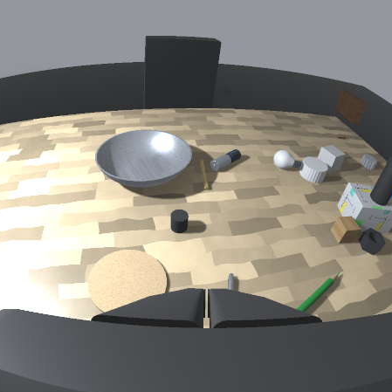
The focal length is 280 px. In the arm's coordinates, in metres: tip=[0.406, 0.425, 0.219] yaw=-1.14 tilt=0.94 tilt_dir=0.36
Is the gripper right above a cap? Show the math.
Cap: at (179, 221)
Where the gripper would land, going straight down: (189, 381)
Gap right in the picture ≈ -0.023 m
Gap up in the picture ≈ 0.203 m
Picture right, in the arm's axes = (cos(yaw), sin(yaw)) = (cos(-1.14), sin(-1.14)) = (0.418, -0.909)
Picture up, in the arm's axes = (-sin(yaw), cos(yaw)) = (0.909, 0.418)
Move = gap right × picture right + gap up × picture up = -0.023 × (0.418, -0.909) + 0.203 × (0.909, 0.418) = (0.175, 0.106) m
New position = tip + move = (0.406, 0.425) + (0.175, 0.106) = (0.581, 0.531) m
Length of the move = √(0.175² + 0.106²) = 0.205 m
Lined up (within 0.02 m)? 0.205 ≥ 0.02, so no
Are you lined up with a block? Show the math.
Block: at (345, 229)
Where the gripper would land, going straight down: (189, 381)
Gap right in the picture ≈ 0.228 m
Gap up in the picture ≈ 0.206 m
Picture right, in the arm's axes = (cos(yaw), sin(yaw)) = (cos(-1.14), sin(-1.14)) = (0.418, -0.909)
Picture up, in the arm's axes = (-sin(yaw), cos(yaw)) = (0.909, 0.418)
Move = gap right × picture right + gap up × picture up = 0.228 × (0.418, -0.909) + 0.206 × (0.909, 0.418) = (0.283, -0.121) m
New position = tip + move = (0.406, 0.425) + (0.283, -0.121) = (0.689, 0.304) m
Length of the move = √(0.283² + (-0.121)²) = 0.308 m
Lined up (within 0.02 m)? 0.308 ≥ 0.02, so no
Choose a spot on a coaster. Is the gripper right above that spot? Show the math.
Coaster: at (125, 278)
Where the gripper would land, going straight down: (189, 381)
Gap right in the picture ≈ -0.083 m
Gap up in the picture ≈ 0.116 m
Picture right, in the arm's axes = (cos(yaw), sin(yaw)) = (cos(-1.14), sin(-1.14)) = (0.418, -0.909)
Picture up, in the arm's axes = (-sin(yaw), cos(yaw)) = (0.909, 0.418)
Move = gap right × picture right + gap up × picture up = -0.083 × (0.418, -0.909) + 0.116 × (0.909, 0.418) = (0.071, 0.124) m
New position = tip + move = (0.406, 0.425) + (0.071, 0.124) = (0.477, 0.549) m
Length of the move = √(0.071² + 0.124²) = 0.143 m
Lined up (within 0.02 m)? 0.143 ≥ 0.02, so no
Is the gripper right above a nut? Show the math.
Nut: at (369, 245)
Where the gripper would land, going straight down: (189, 381)
Gap right in the picture ≈ 0.276 m
Gap up in the picture ≈ 0.189 m
Picture right, in the arm's axes = (cos(yaw), sin(yaw)) = (cos(-1.14), sin(-1.14)) = (0.418, -0.909)
Picture up, in the arm's axes = (-sin(yaw), cos(yaw)) = (0.909, 0.418)
Move = gap right × picture right + gap up × picture up = 0.276 × (0.418, -0.909) + 0.189 × (0.909, 0.418) = (0.287, -0.172) m
New position = tip + move = (0.406, 0.425) + (0.287, -0.172) = (0.693, 0.253) m
Length of the move = √(0.287² + (-0.172)²) = 0.335 m
Lined up (within 0.02 m)? 0.335 ≥ 0.02, so no
